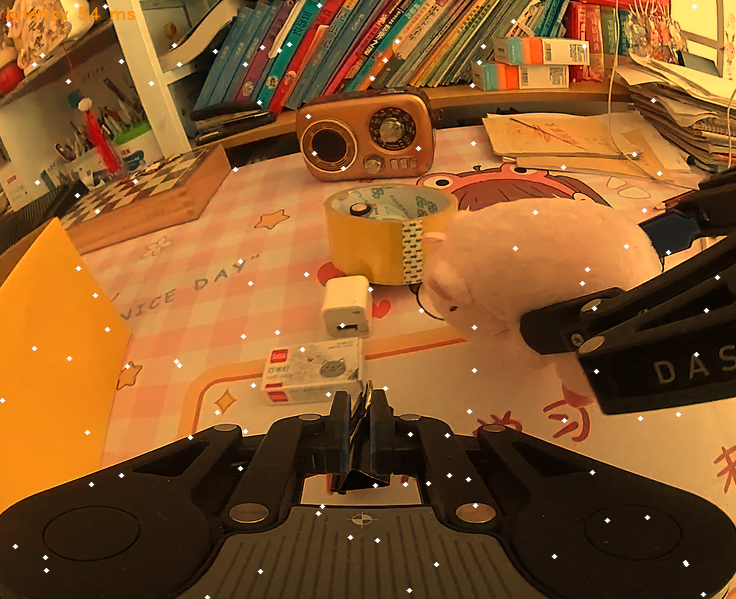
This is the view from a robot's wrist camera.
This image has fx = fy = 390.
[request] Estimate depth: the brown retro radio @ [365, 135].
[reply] 35.9 cm
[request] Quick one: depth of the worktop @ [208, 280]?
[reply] 31.4 cm
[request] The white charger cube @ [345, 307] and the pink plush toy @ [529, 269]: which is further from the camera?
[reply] The white charger cube
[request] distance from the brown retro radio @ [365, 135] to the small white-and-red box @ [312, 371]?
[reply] 25.6 cm
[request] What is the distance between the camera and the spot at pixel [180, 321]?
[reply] 28.0 cm
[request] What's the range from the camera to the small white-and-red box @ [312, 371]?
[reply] 20.3 cm
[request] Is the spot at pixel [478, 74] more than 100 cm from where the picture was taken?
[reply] No
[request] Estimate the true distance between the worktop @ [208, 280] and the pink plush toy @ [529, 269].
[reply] 26.7 cm
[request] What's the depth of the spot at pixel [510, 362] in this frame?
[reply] 20.3 cm
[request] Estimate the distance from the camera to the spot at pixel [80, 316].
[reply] 21.4 cm
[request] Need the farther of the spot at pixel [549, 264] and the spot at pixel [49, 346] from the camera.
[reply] The spot at pixel [49, 346]
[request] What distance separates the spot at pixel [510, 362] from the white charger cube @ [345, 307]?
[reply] 9.9 cm
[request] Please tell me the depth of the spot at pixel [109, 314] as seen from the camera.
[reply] 25.2 cm
